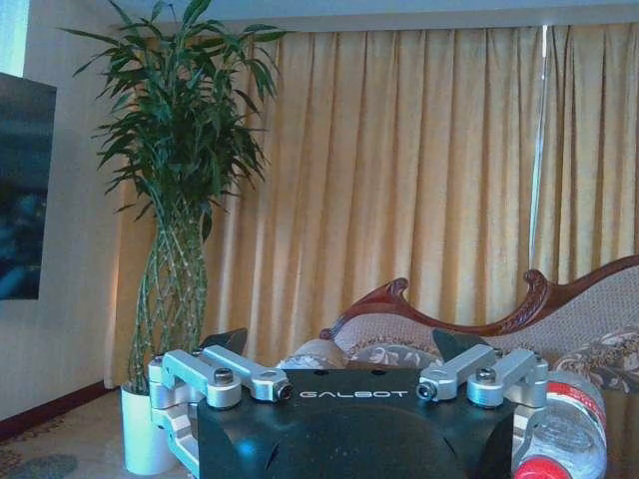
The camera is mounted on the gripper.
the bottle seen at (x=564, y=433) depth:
0.3 m
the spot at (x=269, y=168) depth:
2.4 m
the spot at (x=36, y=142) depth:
1.7 m
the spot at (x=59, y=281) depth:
2.1 m
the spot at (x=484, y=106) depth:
2.2 m
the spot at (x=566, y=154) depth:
2.1 m
